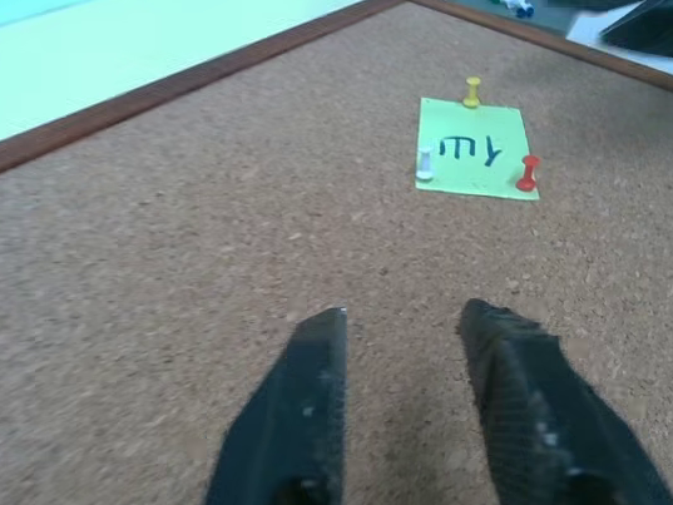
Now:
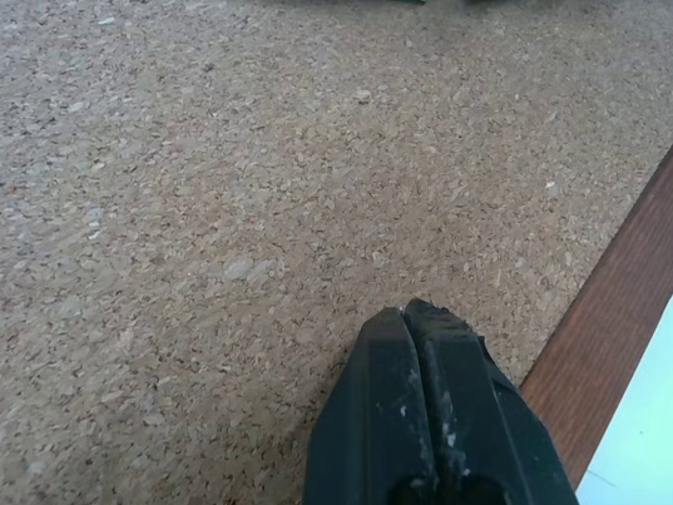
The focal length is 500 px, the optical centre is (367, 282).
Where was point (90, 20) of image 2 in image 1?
[280, 235]
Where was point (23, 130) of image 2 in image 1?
[251, 339]
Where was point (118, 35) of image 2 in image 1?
[304, 246]
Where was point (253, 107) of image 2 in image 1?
[427, 303]
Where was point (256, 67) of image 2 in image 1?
[420, 266]
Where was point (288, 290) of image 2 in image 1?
hidden
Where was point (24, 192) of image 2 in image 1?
hidden
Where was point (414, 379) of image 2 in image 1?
on the gripper
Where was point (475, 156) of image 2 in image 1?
[620, 334]
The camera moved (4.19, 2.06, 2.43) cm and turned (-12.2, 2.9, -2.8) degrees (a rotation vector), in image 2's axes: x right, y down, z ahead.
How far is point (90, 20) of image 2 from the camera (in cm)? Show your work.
Match in image 1: (280, 235)
Lens distortion: small
With the camera's turn undone = (280, 235) rotated by (12.2, -2.9, 2.8) degrees = (254, 117)
Disparity in x = 254 - 90 = 164 px
Pixels from centre = 254 - 367 = -113 px
Depth = (focal length · move right - pixels from centre · move ahead) / disparity = (500 · 4.19 - (-113) · 2.43) / 164 = (2095 - (-274.59)) / 164 = 2369.59 / 164 = 14.4 cm
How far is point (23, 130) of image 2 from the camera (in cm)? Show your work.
Match in image 1: (251, 339)
Lens distortion: small
With the camera's turn undone = (251, 339) rotated by (12.2, -2.9, 2.8) degrees = (224, 226)
Disparity in x = 224 - 23 = 201 px
Pixels from centre = 224 - 367 = -143 px
Depth = (focal length · move right - pixels from centre · move ahead) / disparity = (500 · 4.19 - (-143) · 2.43) / 201 = (2095 - (-347.49)) / 201 = 2442.49 / 201 = 12.2 cm
